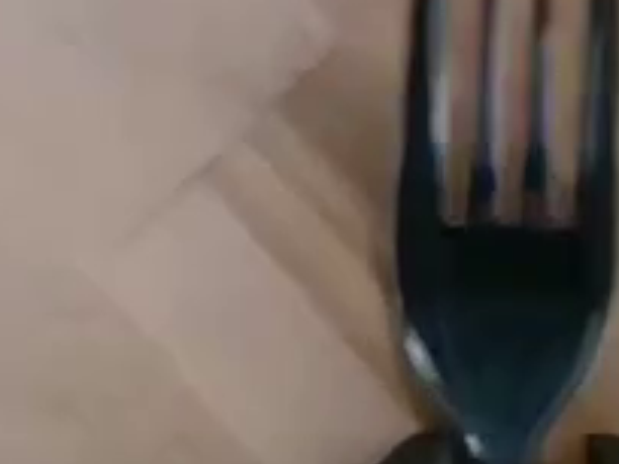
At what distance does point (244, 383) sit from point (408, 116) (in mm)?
32

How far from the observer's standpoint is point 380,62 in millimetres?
98

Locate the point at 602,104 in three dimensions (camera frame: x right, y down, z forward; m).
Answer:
(0.028, -0.012, 0.093)

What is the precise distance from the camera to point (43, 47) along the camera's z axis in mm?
104

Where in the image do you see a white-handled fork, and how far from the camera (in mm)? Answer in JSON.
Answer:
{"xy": [499, 332], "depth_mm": 92}

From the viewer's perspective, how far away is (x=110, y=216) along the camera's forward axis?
0.104 metres

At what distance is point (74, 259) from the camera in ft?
0.345

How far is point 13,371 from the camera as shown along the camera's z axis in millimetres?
107

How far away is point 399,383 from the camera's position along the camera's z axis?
10.0 cm

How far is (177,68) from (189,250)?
1.8 centimetres

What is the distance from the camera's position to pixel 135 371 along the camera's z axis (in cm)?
10.5

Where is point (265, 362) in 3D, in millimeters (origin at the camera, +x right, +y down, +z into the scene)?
(-4, 14, 103)

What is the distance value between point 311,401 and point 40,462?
1.17 inches

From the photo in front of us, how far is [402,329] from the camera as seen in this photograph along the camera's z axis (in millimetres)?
99

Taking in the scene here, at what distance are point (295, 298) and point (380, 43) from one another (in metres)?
0.027
